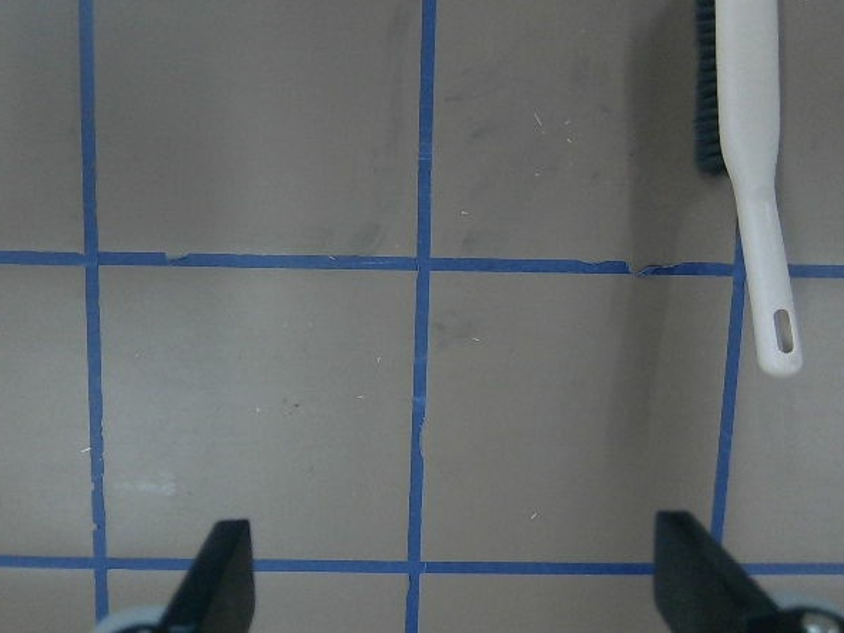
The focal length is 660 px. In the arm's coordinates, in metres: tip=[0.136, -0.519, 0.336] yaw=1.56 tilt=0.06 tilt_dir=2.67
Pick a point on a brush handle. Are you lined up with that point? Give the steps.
Brush handle: pixel (777, 347)
Spot straight below the gripper: (408, 346)
Offset right in the picture ≈ 0.226 m
Offset up in the picture ≈ 0.006 m
Picture right, in the arm's axes = (cos(yaw), sin(yaw)) = (cos(1.56), sin(1.56)) = (0.011, 1.000)
Picture up, in the arm's axes = (-sin(yaw), cos(yaw)) = (-1.000, 0.011)
Move = offset right × picture right + offset up × picture up = 0.226 × (0.011, 1.000) + 0.006 × (-1.000, 0.011) = (-0.004, 0.226) m
Target = tip + move = (0.136, -0.519) + (-0.004, 0.226) = (0.132, -0.293) m
Distance to move = √((-0.004)² + 0.226²) = 0.226 m
Lined up (within 0.02 m)? 0.226 ≥ 0.02, so no
